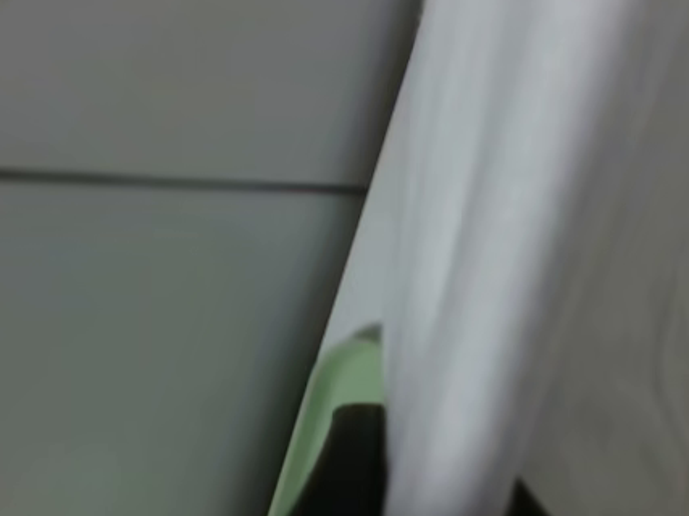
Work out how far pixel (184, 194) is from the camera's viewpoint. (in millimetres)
380 mm
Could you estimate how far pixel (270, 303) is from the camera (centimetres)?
44.7 cm
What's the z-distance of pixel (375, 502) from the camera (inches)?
4.0 in
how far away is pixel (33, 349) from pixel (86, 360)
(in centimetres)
2.6 cm
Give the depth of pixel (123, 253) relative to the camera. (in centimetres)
37.1 cm
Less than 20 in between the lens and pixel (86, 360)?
yes
